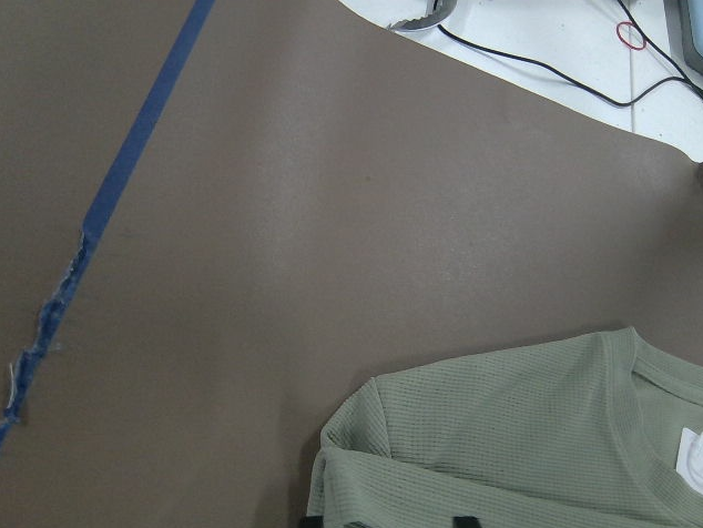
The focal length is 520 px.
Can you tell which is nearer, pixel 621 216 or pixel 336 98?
pixel 336 98

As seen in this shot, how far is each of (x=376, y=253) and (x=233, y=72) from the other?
131mm

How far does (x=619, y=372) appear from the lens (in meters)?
0.293

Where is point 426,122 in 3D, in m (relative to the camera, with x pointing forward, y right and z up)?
(0.324, 0.047, 0.089)

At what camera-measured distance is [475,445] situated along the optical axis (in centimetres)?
25.4

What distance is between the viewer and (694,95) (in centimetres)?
60.6

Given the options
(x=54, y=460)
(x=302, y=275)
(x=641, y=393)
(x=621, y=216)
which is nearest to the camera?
(x=54, y=460)

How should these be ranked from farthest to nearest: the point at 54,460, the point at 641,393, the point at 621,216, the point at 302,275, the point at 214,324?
1. the point at 621,216
2. the point at 641,393
3. the point at 302,275
4. the point at 214,324
5. the point at 54,460

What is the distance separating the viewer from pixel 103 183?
9.76 inches

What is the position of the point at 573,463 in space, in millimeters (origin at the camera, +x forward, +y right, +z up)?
(267, 116, -104)

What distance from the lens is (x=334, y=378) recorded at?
24.7cm

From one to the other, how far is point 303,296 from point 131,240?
85 millimetres

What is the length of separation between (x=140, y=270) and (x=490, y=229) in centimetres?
19.5

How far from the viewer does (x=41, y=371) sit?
21.2 centimetres

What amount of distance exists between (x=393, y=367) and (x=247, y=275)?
8.5 cm

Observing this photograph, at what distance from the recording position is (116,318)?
0.228m

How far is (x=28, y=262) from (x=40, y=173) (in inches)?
1.75

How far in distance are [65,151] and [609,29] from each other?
605 mm

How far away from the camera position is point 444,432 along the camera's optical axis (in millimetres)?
250

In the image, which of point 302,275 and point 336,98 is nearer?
point 302,275

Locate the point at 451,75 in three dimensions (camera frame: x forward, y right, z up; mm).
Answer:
(346, 67, 126)

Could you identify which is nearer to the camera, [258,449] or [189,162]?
[258,449]

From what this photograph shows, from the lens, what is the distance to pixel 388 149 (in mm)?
307
